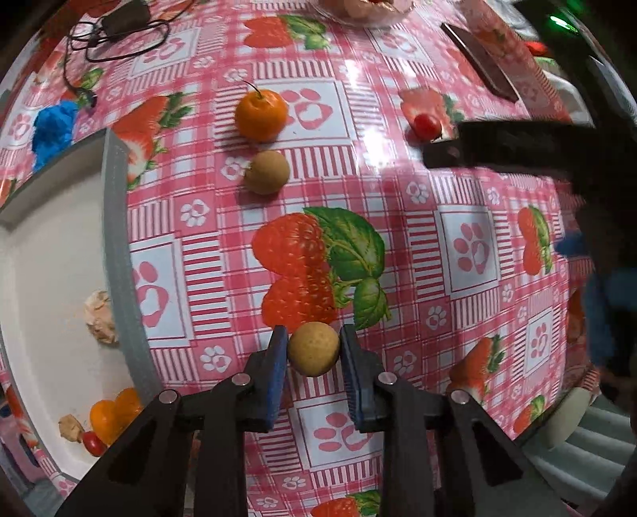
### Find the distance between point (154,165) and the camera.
0.136 m

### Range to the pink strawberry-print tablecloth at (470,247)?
0.170 m

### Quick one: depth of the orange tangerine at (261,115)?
0.122 m

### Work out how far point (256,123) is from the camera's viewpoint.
0.126 m

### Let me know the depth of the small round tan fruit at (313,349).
0.100 m

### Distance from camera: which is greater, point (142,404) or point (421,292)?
point (421,292)

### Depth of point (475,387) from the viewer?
0.169 m

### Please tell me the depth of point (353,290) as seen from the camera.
0.154 m

